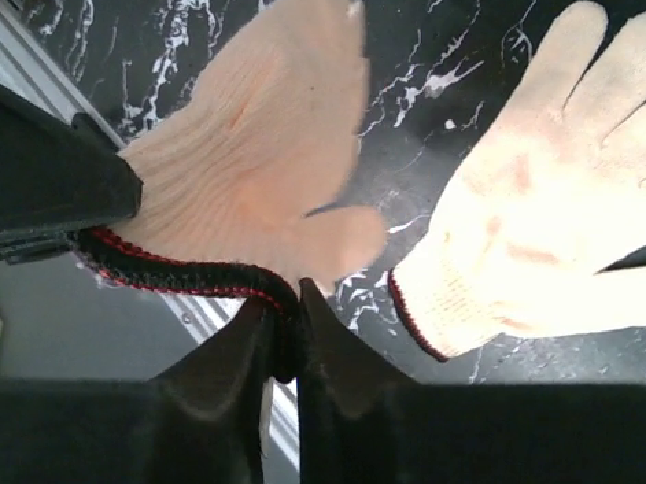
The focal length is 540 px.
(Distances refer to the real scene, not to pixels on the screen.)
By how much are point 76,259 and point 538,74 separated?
19.66 inches

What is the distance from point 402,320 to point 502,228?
86mm

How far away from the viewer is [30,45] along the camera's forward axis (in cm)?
56.6

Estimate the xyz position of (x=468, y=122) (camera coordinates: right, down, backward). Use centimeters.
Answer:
(8.4, -6.9, -31.3)

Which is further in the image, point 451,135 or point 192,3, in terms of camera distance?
point 192,3

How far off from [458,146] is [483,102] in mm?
28

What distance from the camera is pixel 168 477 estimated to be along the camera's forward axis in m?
0.035

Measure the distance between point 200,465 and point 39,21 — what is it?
0.635 meters

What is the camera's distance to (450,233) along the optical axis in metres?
0.322

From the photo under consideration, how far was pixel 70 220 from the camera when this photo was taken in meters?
0.104

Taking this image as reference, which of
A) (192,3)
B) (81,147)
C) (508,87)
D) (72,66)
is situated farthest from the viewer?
(72,66)

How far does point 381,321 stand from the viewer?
37.3cm

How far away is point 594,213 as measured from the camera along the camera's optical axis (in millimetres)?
281

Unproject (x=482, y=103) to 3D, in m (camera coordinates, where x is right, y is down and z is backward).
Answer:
(0.090, -0.079, -0.306)

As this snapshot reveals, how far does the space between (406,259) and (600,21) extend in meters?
0.167

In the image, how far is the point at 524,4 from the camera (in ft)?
0.930

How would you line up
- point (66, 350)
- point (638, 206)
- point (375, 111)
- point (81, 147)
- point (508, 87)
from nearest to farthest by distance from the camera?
point (81, 147)
point (638, 206)
point (508, 87)
point (375, 111)
point (66, 350)

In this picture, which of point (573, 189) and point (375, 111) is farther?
point (375, 111)

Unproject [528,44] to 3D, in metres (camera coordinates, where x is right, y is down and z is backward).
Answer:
(0.110, -0.105, -0.286)

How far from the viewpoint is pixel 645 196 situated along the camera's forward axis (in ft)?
0.879

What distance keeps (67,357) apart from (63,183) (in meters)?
0.605

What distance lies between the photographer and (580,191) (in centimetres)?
28.2

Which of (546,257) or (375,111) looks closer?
(546,257)
